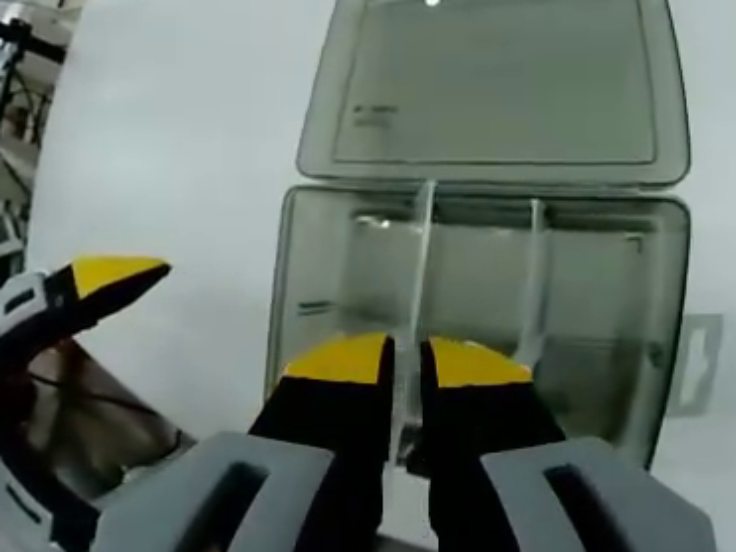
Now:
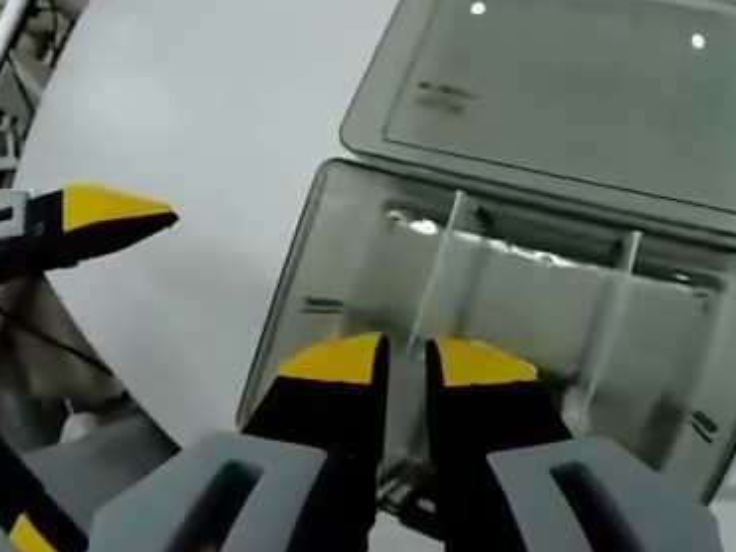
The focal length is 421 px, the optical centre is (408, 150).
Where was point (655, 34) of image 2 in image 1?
[553, 15]
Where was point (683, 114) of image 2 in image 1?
[583, 85]
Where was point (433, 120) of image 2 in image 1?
[372, 136]
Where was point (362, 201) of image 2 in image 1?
[328, 217]
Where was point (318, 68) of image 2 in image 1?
[274, 105]
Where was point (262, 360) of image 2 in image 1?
[273, 371]
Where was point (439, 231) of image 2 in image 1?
[404, 226]
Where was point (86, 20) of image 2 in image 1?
[60, 96]
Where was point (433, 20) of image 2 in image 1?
[358, 48]
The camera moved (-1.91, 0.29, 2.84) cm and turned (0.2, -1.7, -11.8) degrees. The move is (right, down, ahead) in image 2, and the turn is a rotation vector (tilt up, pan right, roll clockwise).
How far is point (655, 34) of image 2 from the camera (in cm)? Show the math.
Match in image 1: (553, 15)
Lens distortion: too large to triangulate
Estimated depth ≈ 14.0 cm
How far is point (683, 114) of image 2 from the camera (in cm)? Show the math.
Match in image 1: (583, 85)
Lens distortion: too large to triangulate
Estimated depth ≈ 12.5 cm
